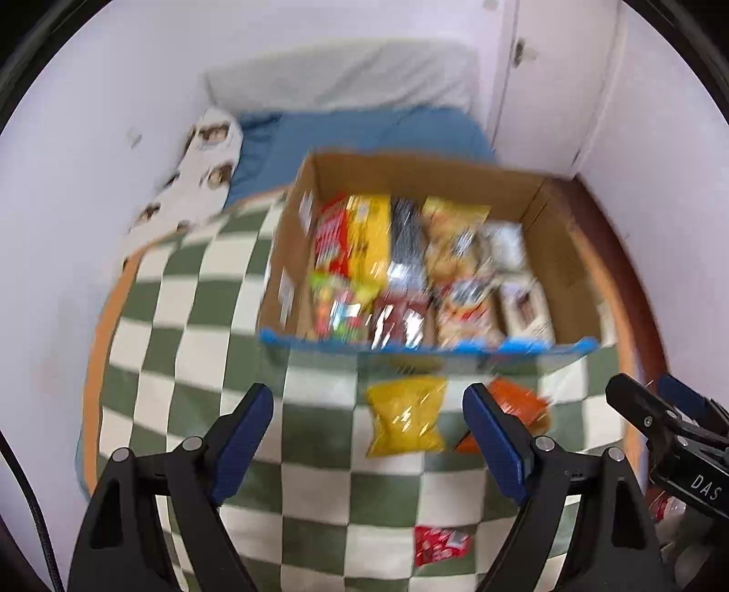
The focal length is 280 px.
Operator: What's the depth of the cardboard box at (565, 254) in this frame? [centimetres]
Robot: 28.6 centimeters
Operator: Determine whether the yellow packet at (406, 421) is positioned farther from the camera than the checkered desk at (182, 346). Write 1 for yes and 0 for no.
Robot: 0
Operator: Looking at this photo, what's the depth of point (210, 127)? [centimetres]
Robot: 101.5 centimeters
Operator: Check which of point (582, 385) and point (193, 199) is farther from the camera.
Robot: point (193, 199)
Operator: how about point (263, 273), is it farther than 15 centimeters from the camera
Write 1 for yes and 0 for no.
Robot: 1
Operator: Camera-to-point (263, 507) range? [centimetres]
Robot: 24.9 centimeters
